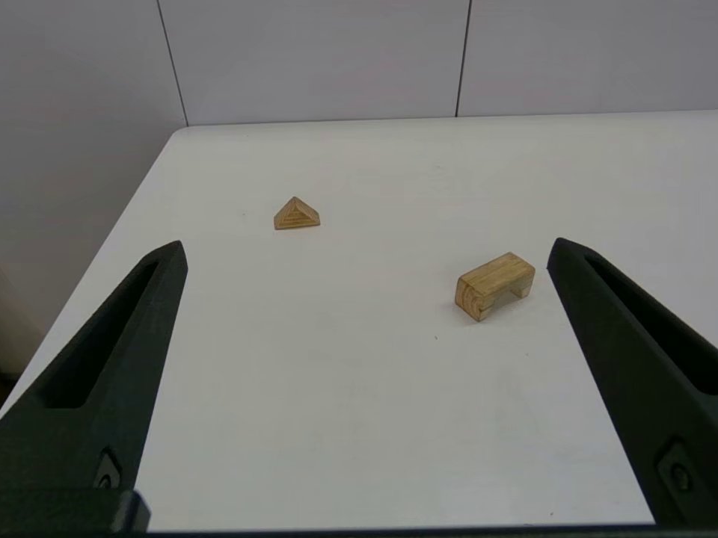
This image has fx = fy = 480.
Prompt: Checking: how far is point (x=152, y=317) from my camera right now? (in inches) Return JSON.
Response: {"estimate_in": 3.7}

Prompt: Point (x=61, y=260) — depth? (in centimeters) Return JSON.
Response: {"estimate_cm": 87.3}

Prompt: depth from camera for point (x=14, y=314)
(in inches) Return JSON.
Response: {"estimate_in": 39.9}

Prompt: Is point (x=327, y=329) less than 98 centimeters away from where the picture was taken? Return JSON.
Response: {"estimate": true}

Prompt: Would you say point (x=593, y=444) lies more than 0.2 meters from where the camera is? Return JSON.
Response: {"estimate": true}

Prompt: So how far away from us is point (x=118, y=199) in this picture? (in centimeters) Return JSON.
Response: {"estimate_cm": 79.1}

